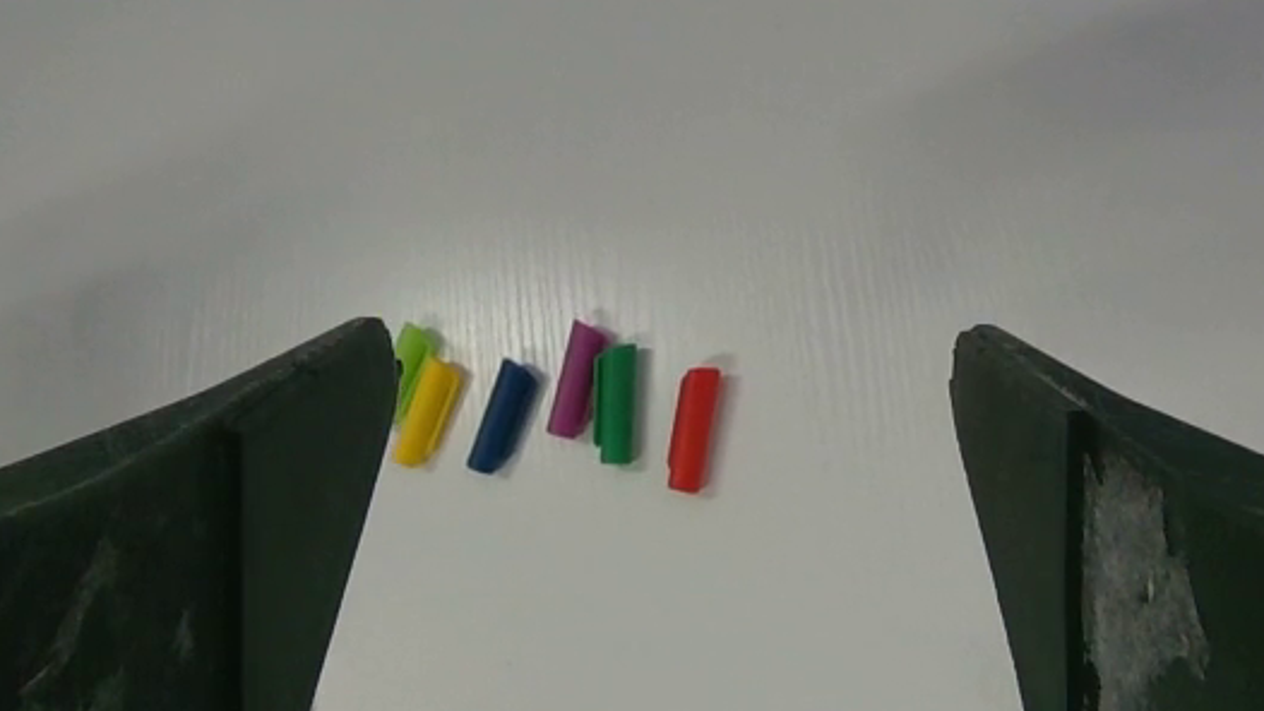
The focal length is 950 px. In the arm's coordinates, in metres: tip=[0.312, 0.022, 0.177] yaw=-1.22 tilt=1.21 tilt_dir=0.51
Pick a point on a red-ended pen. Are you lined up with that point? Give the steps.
Red-ended pen: pixel (702, 383)
Spot straight below the gripper: (904, 425)
Offset right in the picture: about -0.065 m
Offset up in the picture: about 0.015 m
Picture right, in the arm's axes = (cos(yaw), sin(yaw)) = (cos(-1.22), sin(-1.22)) = (0.344, -0.939)
Picture up, in the arm's axes = (-sin(yaw), cos(yaw)) = (0.939, 0.344)
Move = offset right * picture right + offset up * picture up = -0.065 * (0.344, -0.939) + 0.015 * (0.939, 0.344) = (-0.008, 0.066) m
New position = tip + move = (0.312, 0.022) + (-0.008, 0.066) = (0.304, 0.088) m
Distance to move = sqrt((-0.008)^2 + 0.066^2) = 0.066 m
Lined up (within 0.02 m)? 0.066 >= 0.02, so no
